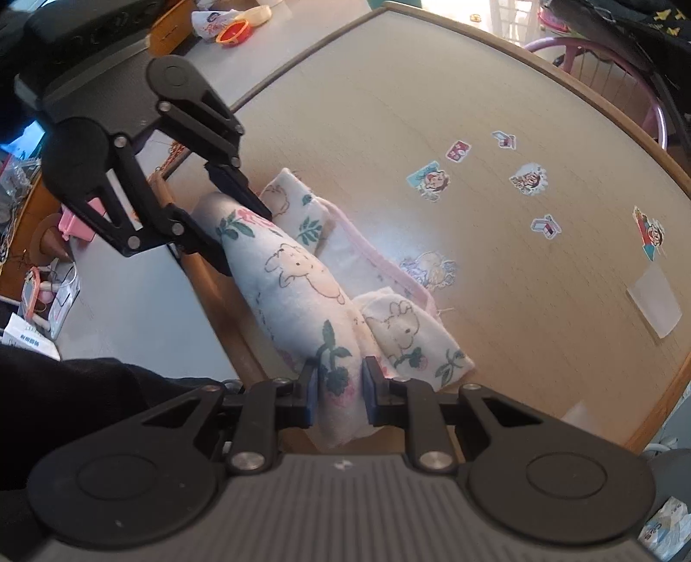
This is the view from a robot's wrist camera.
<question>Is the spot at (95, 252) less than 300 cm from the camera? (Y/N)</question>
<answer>Y.</answer>
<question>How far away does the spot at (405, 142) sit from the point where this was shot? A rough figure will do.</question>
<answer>About 25 cm.</answer>
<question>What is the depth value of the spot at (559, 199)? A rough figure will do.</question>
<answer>About 20 cm.</answer>
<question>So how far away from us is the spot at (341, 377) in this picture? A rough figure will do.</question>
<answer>About 13 cm.</answer>
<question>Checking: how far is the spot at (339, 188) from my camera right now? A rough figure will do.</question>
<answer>About 25 cm.</answer>
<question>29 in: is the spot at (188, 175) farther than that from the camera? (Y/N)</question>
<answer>N.</answer>
